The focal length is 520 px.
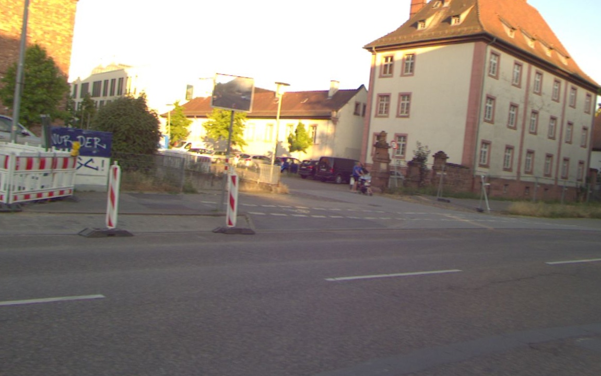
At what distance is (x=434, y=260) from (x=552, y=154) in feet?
140

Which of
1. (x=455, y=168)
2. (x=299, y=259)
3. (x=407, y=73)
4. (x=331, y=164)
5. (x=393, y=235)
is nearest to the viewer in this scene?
(x=299, y=259)

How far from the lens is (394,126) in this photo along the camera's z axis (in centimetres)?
4327

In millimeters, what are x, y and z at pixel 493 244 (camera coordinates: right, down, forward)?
(4979, 1392, 13354)

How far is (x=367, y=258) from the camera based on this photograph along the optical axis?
9337 millimetres

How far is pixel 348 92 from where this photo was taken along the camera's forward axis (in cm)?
5162

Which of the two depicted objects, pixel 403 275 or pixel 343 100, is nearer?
pixel 403 275

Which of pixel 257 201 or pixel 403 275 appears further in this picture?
pixel 257 201

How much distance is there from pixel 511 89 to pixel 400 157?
1014 centimetres

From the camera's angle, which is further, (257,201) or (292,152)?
(292,152)

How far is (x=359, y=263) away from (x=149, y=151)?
11049 mm

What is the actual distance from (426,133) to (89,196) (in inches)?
1255

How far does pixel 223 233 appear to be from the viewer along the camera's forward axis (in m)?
10.6

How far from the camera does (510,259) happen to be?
10783 mm

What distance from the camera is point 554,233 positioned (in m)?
18.1

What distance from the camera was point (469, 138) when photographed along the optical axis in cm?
3788

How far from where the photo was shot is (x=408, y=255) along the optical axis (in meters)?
10.1

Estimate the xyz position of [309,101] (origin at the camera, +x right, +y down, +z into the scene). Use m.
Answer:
(0.97, -8.90, 54.55)

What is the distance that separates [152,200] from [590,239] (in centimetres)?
1424

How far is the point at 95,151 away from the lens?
46.3 feet

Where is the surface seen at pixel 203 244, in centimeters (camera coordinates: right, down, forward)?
(-168, 95, 908)

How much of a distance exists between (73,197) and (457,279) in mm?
8881

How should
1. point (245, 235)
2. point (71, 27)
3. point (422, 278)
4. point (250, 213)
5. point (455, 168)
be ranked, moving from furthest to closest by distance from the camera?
point (71, 27)
point (455, 168)
point (250, 213)
point (245, 235)
point (422, 278)
